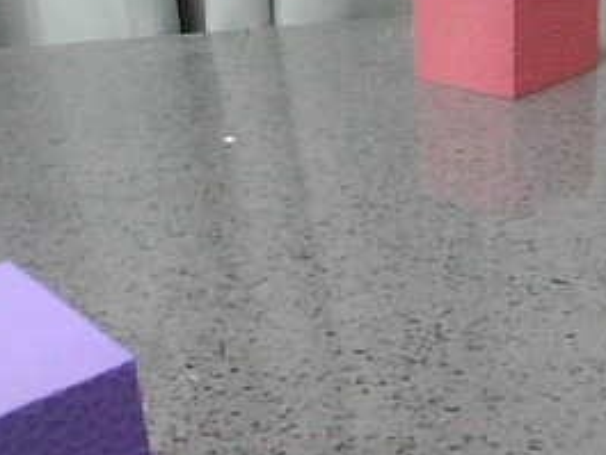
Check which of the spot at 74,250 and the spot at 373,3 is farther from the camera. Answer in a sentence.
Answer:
That would be the spot at 373,3.
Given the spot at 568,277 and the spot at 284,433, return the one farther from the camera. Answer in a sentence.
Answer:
The spot at 568,277 is further away.
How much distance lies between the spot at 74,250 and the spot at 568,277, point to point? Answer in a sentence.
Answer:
It comes to 17.3 cm.
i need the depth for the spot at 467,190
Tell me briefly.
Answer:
42.4 cm or so.
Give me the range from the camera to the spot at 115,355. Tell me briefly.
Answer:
Around 20.8 cm.
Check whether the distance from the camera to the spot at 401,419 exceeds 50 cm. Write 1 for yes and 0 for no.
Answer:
0
